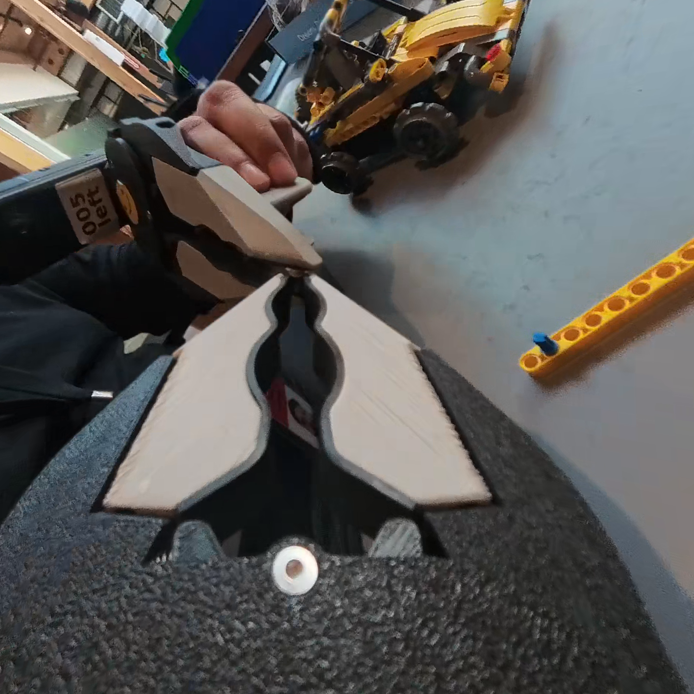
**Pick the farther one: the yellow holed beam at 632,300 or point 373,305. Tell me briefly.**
Point 373,305 is further away.

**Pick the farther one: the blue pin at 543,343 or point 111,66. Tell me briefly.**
Point 111,66 is further away.

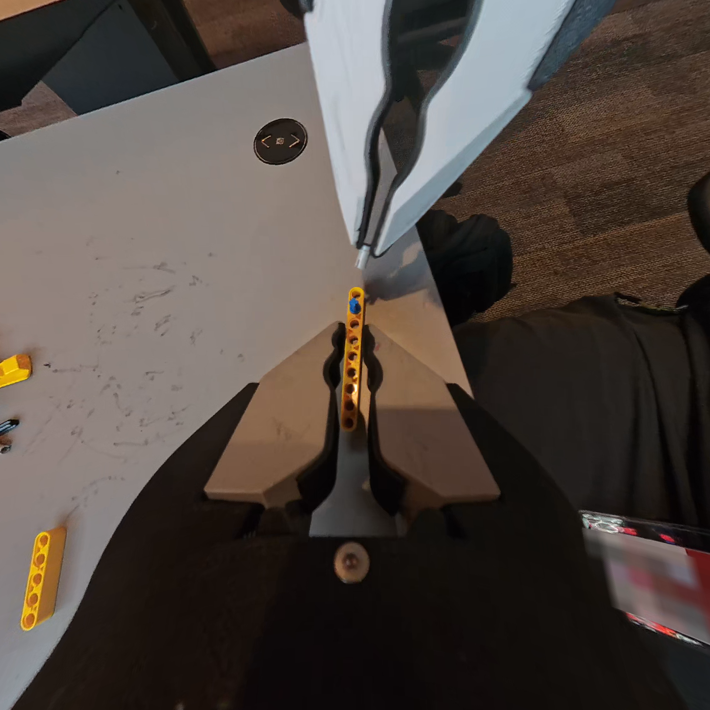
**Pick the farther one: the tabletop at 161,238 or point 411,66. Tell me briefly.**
Point 411,66 is further away.

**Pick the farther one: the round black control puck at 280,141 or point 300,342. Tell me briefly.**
The round black control puck at 280,141 is further away.

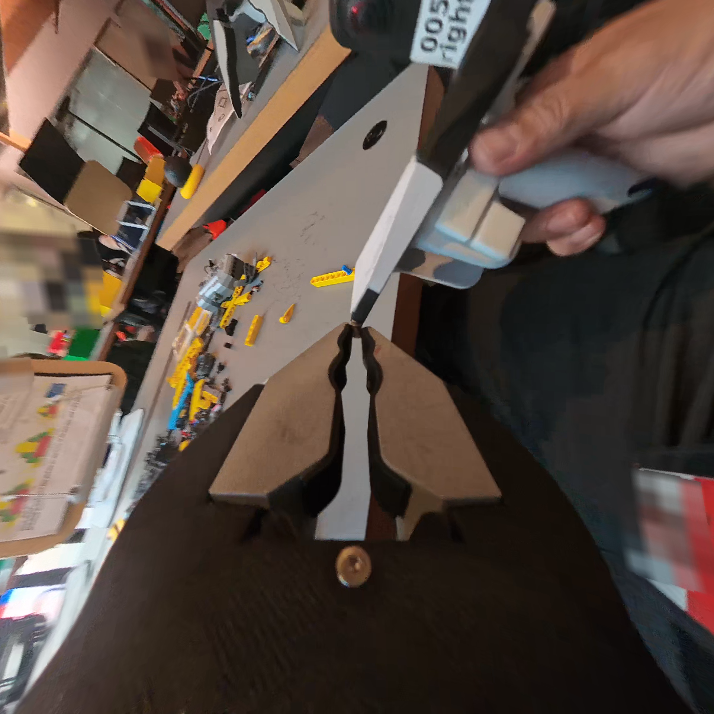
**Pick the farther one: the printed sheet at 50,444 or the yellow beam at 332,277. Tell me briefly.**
The printed sheet is further away.

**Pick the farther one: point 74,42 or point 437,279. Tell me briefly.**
Point 74,42 is further away.

